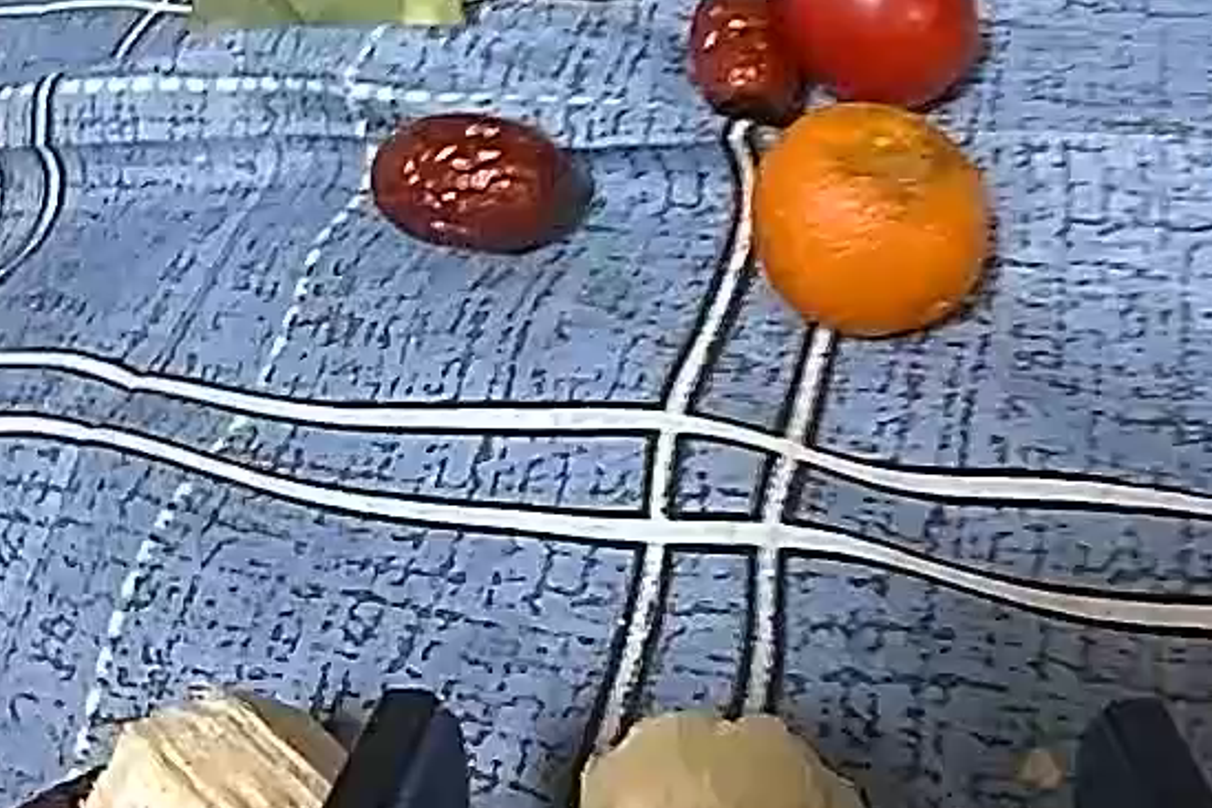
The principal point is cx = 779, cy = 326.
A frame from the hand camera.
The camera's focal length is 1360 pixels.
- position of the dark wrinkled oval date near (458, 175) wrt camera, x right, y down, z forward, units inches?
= -1.8, -1.2, 7.9
